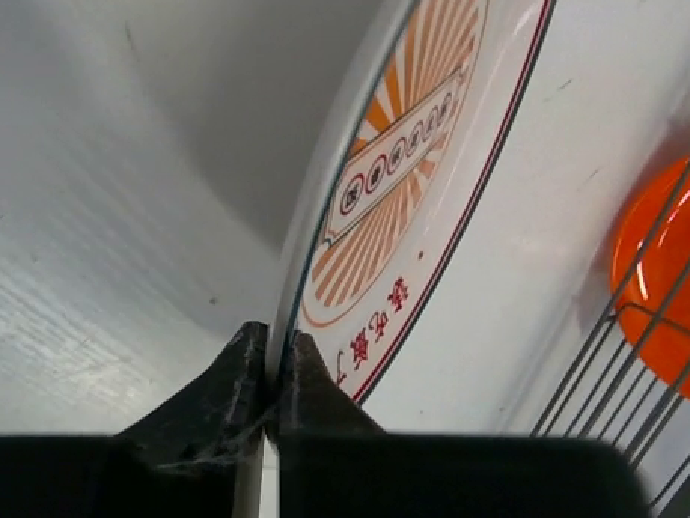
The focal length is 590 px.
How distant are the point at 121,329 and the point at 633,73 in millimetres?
246

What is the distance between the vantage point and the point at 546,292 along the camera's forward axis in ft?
1.104

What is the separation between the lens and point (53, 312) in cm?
17.8

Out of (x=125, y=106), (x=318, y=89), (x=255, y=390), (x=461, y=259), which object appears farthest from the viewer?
(x=461, y=259)

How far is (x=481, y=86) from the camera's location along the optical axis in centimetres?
22.0

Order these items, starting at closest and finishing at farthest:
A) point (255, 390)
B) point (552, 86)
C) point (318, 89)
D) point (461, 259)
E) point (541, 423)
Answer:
1. point (255, 390)
2. point (318, 89)
3. point (552, 86)
4. point (461, 259)
5. point (541, 423)

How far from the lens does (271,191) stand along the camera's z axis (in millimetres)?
201

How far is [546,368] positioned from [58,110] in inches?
12.91

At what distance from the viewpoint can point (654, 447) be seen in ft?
1.960

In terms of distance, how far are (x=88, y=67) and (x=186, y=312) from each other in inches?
3.54

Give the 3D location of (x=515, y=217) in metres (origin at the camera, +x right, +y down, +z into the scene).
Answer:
(0.080, -0.019, 0.285)

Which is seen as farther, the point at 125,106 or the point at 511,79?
the point at 511,79

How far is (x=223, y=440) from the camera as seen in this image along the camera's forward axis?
0.249 feet

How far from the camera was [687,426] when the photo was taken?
2.029 feet

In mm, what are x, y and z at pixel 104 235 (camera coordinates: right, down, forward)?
(-73, -7, 175)

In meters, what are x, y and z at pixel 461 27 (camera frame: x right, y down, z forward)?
(0.034, -0.068, 0.177)

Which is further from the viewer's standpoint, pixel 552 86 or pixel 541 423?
pixel 541 423

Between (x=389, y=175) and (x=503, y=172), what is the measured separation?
0.108 m

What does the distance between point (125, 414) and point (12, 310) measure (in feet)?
0.210

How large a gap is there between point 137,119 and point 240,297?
78 millimetres

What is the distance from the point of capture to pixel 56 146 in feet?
0.509

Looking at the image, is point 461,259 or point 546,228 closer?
point 461,259

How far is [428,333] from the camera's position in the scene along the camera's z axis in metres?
0.294
